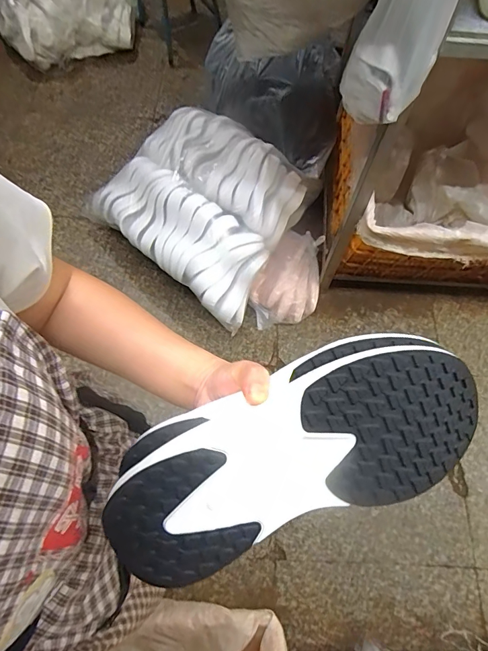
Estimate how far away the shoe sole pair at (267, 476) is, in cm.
28.5
